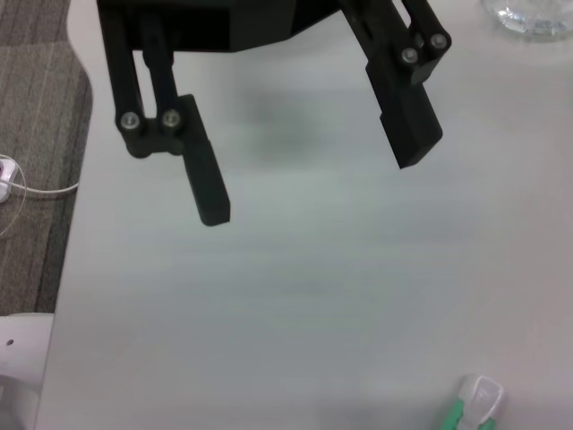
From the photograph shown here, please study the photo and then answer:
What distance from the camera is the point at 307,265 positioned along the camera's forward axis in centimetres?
22.4

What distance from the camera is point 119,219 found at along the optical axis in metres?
0.245

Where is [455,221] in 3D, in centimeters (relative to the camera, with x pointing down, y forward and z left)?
(0.2, 22.4, -6.7)

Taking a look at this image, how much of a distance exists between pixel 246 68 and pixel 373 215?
10.1 centimetres

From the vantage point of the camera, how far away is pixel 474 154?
23.6 centimetres

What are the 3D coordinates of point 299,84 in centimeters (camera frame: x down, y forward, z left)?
(-6.4, 26.3, -0.3)

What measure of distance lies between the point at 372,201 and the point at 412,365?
69 mm

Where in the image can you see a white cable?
[13,183]

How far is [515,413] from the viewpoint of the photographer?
7.59 inches

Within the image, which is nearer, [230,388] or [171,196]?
[230,388]

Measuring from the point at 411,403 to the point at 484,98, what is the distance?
0.452 feet

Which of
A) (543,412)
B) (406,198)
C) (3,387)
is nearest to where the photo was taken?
(543,412)

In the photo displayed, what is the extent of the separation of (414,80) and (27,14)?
1.424 m

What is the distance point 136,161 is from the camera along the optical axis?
25.7cm

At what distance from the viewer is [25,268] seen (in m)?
1.062

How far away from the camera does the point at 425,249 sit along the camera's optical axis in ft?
0.725

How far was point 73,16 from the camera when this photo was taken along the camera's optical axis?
299 mm

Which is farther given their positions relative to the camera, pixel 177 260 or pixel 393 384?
pixel 177 260
